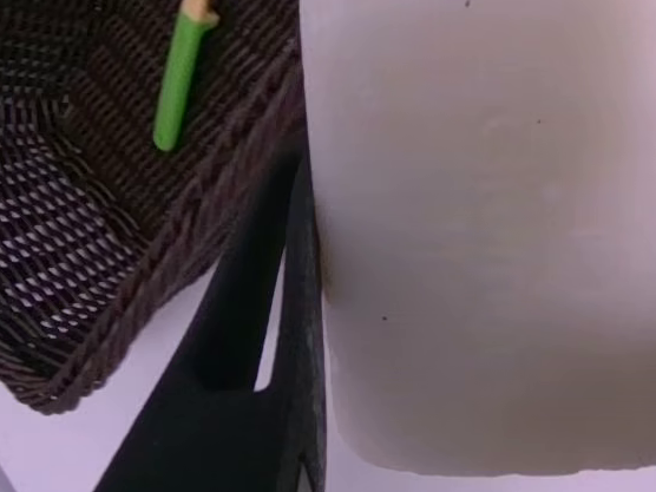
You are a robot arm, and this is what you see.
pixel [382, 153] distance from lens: 4.4 in
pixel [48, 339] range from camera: 14.9 in
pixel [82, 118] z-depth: 17.5 in
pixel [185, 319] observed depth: 17.4 in
